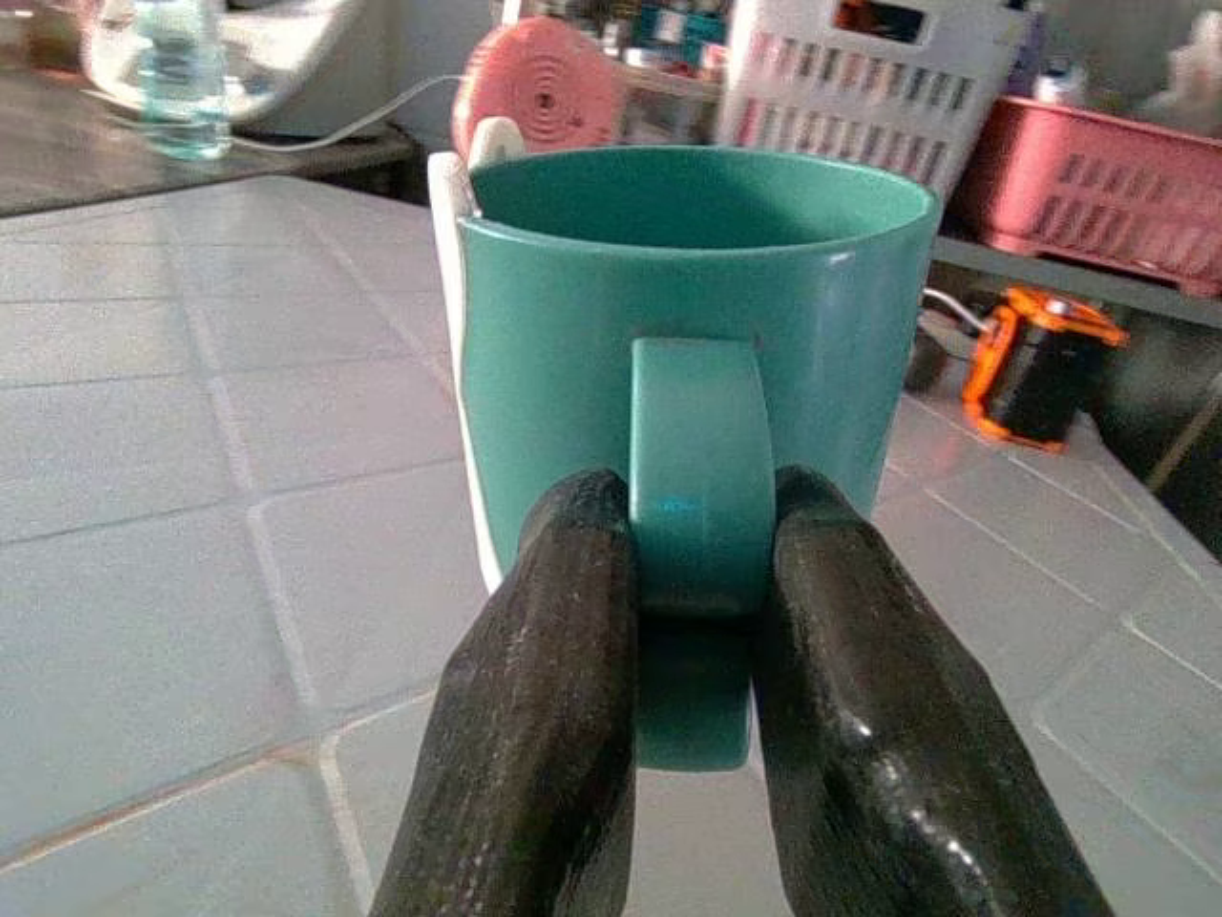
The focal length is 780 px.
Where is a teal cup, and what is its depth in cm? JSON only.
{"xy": [684, 316], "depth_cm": 9.9}
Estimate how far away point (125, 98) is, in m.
0.850
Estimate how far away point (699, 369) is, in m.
0.092
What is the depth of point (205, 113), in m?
0.730
